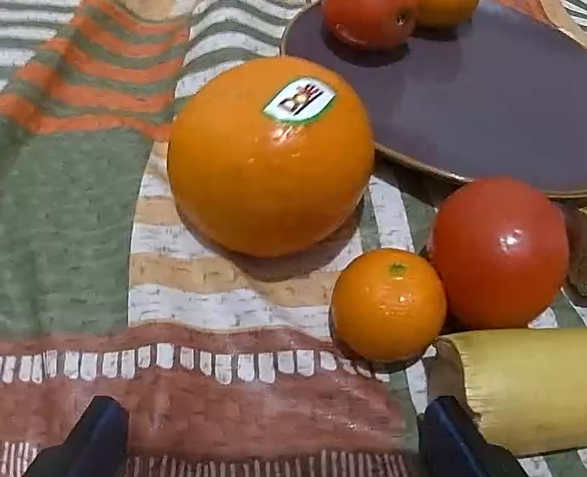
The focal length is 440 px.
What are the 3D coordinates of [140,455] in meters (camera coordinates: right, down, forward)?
(-0.041, 0.057, 0.102)

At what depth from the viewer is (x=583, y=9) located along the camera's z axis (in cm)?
29.3

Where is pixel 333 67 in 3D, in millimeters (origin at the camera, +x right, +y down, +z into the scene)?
(20, -84, 204)

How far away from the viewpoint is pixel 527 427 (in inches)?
3.60

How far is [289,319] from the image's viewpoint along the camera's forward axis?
13.2cm

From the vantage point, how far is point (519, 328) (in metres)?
0.113

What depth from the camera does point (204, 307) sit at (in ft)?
0.430

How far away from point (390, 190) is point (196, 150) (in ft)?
0.249

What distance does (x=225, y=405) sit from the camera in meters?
0.113

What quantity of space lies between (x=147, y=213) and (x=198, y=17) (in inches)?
5.69

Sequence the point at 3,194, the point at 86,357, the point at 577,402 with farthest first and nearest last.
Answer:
the point at 3,194 > the point at 86,357 > the point at 577,402

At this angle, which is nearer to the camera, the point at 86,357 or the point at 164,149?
the point at 86,357

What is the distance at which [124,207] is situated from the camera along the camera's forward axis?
14.9 cm

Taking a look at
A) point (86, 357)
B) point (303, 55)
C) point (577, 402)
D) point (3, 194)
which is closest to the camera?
point (577, 402)

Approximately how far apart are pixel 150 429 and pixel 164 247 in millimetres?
59

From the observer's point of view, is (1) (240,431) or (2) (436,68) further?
(2) (436,68)

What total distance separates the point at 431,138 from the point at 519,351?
0.105 meters

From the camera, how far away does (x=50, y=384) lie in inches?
4.50

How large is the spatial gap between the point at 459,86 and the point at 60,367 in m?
0.215

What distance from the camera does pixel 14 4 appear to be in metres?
0.242

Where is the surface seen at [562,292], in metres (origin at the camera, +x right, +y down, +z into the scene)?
(0.098, 0.017, 0.139)

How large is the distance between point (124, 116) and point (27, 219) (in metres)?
0.070

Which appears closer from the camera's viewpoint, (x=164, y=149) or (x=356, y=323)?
(x=356, y=323)
